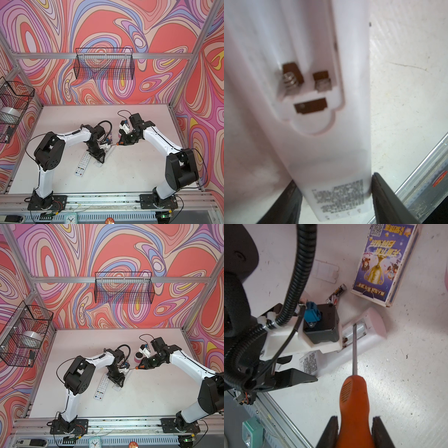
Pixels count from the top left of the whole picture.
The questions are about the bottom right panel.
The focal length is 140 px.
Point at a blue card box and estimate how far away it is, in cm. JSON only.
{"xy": [385, 262], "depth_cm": 17.3}
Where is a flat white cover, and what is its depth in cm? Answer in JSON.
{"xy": [325, 270], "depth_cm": 24.3}
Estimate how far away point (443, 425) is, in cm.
17.6
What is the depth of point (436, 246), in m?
0.161
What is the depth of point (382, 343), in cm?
20.5
